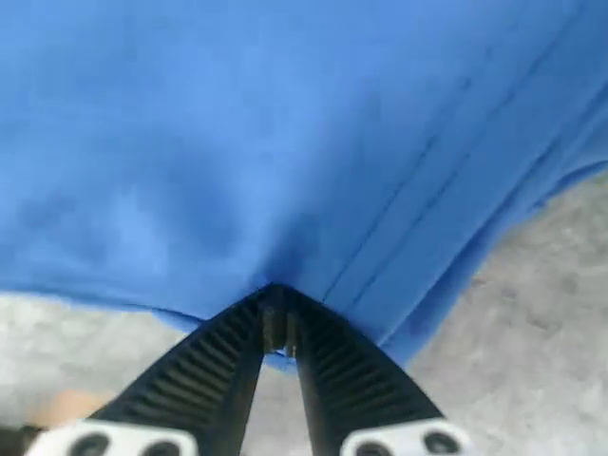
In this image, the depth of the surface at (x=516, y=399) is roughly 17.5 cm.
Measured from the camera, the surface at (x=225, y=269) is 14.3 cm away.
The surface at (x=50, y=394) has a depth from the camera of 22.3 cm.
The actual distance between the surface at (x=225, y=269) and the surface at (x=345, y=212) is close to 4.5 cm.
